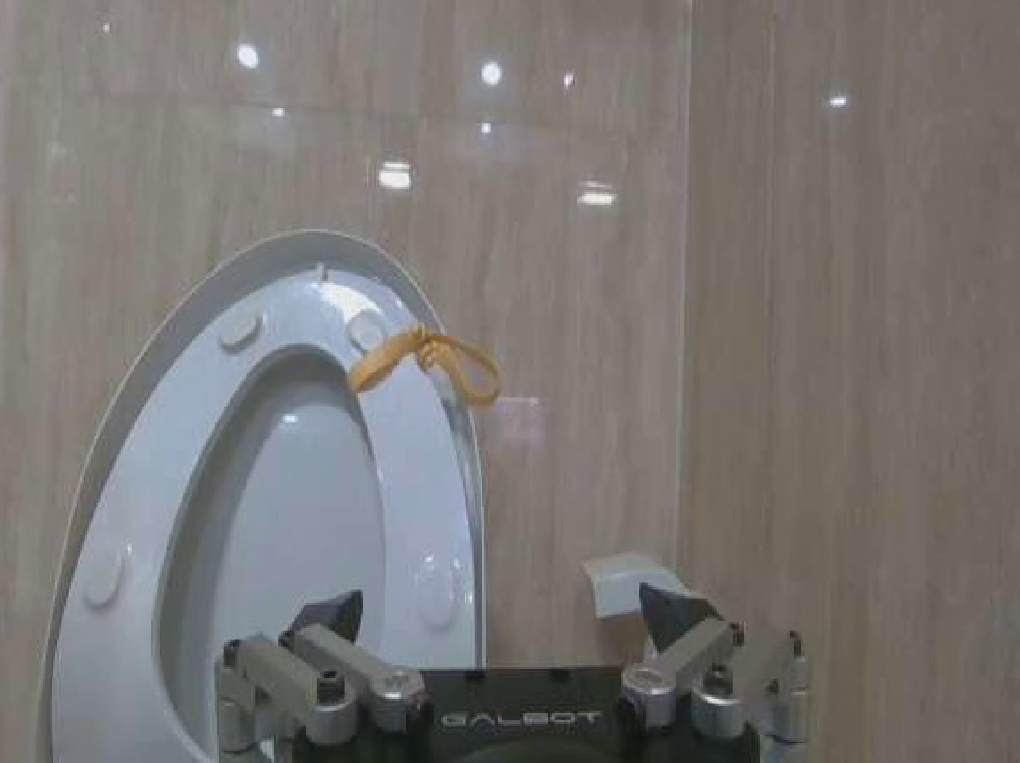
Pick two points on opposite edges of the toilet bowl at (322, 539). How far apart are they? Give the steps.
Physical size: about 37.6 cm
Edges: (66, 539), (481, 539)
Apparent size = 481 - 66 = 415 px
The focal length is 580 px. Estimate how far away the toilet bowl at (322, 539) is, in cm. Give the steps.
Depth = focal length * physical size / apparent size = 580 * 37.6 / 415 = 52.5 cm
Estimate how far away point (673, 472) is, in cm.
66.7
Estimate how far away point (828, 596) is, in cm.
39.2
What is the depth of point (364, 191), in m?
0.724
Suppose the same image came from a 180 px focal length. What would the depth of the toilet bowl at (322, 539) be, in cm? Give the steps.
Depth = focal length * physical size / apparent size = 180 * 37.6 / 415 = 16.3 cm
